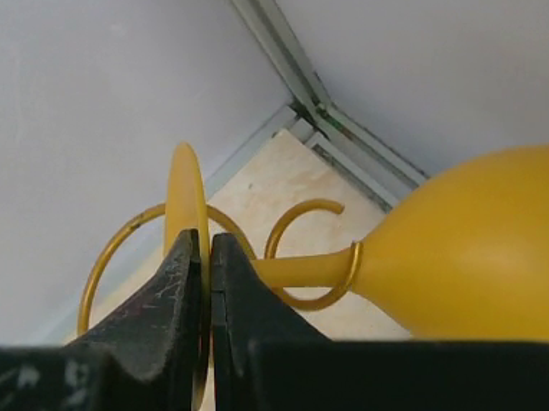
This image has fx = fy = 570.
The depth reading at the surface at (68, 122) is 50.5 cm.
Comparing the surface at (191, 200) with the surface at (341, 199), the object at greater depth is the surface at (341, 199).
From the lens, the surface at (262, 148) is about 62.9 cm away.
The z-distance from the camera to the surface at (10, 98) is 45.7 cm.
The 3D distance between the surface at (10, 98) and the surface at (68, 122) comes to 6.0 cm.
